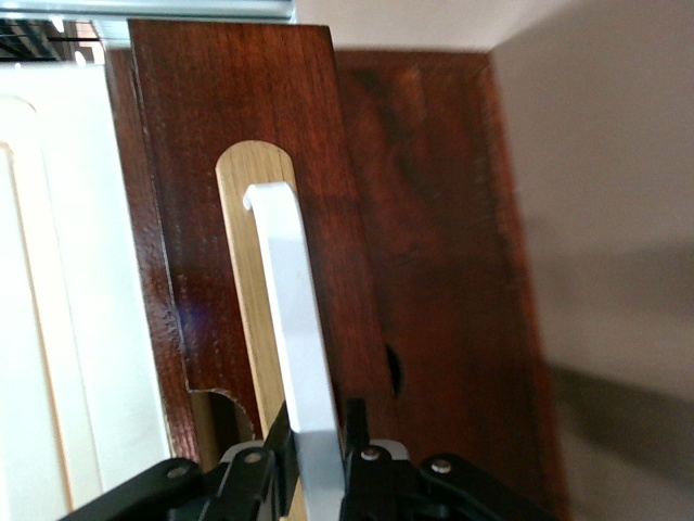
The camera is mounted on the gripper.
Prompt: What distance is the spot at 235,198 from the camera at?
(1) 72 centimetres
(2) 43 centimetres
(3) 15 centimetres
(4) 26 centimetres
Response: 3

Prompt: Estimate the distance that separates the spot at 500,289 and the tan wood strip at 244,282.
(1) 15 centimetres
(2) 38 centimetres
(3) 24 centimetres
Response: 1

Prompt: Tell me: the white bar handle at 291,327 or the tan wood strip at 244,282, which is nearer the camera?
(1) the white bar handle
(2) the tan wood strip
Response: 1

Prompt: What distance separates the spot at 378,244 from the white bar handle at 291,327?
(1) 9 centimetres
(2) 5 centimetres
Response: 1

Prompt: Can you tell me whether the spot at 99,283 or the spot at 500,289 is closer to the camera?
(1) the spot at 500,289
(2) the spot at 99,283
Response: 2

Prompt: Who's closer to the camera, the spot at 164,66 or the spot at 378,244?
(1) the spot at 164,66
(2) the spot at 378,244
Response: 1

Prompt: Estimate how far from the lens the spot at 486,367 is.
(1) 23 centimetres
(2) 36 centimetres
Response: 1

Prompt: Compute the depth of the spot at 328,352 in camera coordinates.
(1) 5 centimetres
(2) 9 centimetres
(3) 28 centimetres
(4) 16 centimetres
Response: 4

